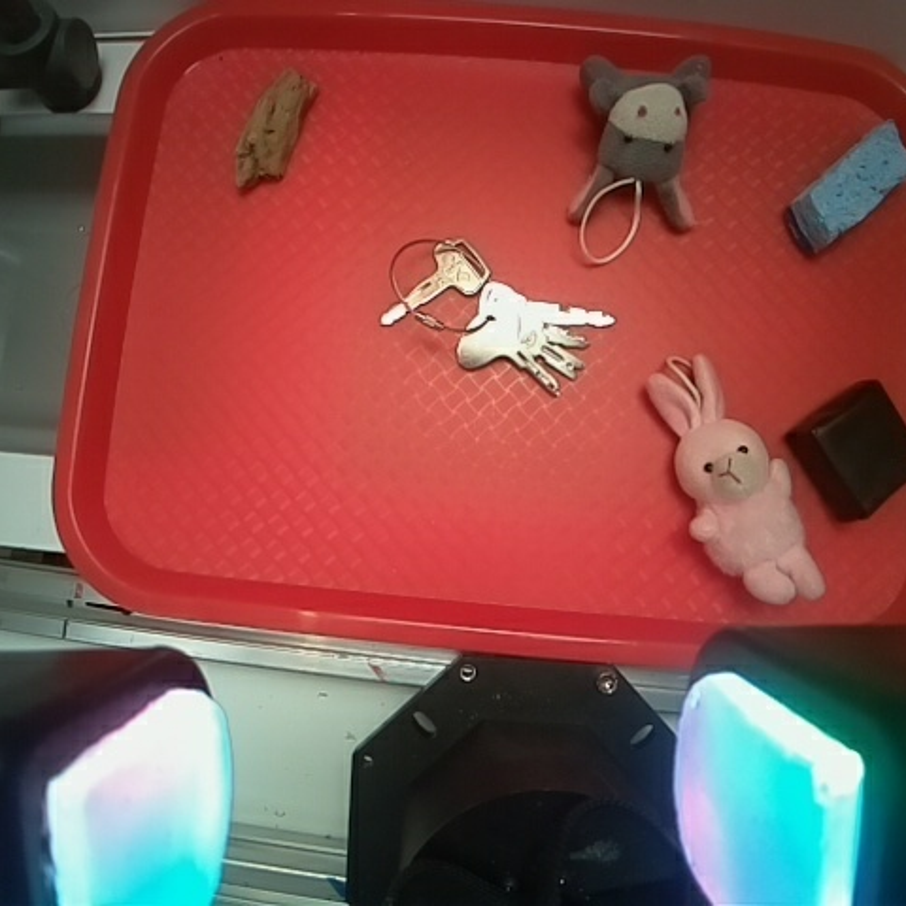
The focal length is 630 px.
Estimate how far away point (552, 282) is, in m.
0.294
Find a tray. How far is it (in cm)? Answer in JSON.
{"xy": [314, 493], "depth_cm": 28.9}
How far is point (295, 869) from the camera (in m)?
0.276
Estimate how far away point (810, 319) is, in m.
0.287
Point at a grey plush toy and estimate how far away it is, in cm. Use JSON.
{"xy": [637, 127], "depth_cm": 26.2}
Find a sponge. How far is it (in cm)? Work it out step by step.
Pixel: (854, 187)
Edge pixels: (832, 168), (871, 210)
Span in the image = sqrt((871 - 832)^2 + (210 - 168)^2) = 57 px
True span ≈ 2.6 cm
Distance from the camera = focal length * true span / span in the image = 630 * 2.6 / 57 = 28.7 cm
